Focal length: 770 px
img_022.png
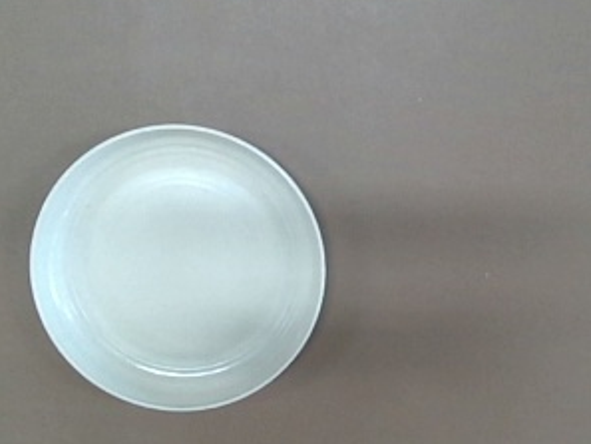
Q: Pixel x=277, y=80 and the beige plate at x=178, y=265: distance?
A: 146 mm
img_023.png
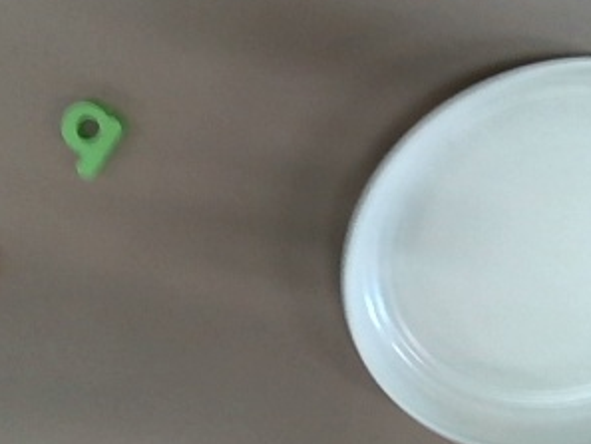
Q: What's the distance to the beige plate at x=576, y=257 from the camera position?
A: 356 mm
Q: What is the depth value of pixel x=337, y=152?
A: 347 mm
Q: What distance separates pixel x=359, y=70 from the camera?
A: 332 mm
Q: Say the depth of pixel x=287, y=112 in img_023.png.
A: 342 mm
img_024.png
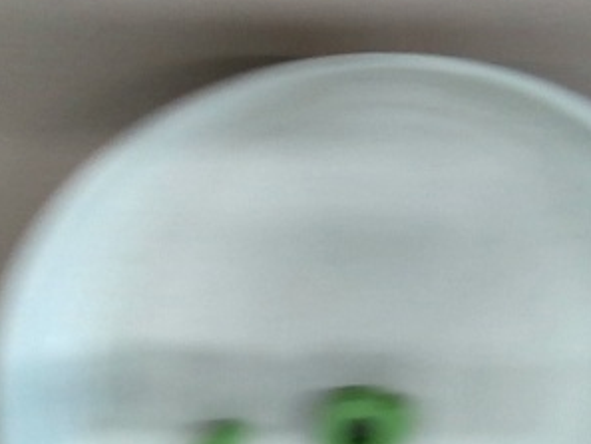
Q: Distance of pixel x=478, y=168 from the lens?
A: 197 mm
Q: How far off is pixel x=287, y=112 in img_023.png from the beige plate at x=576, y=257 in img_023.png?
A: 150 mm
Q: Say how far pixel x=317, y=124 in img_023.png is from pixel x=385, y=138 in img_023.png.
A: 31 mm
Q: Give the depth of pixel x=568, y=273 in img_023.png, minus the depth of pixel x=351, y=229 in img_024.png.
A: 154 mm
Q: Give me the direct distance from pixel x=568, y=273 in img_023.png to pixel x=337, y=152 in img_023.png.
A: 124 mm
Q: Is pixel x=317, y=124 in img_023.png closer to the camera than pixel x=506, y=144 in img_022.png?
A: Yes
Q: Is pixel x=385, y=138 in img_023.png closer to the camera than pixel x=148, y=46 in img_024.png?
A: No
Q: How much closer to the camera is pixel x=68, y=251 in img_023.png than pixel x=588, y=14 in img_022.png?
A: 133 mm
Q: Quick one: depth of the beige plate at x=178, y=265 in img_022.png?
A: 542 mm
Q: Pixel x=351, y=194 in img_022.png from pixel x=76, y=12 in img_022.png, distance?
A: 221 mm
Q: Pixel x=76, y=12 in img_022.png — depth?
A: 517 mm
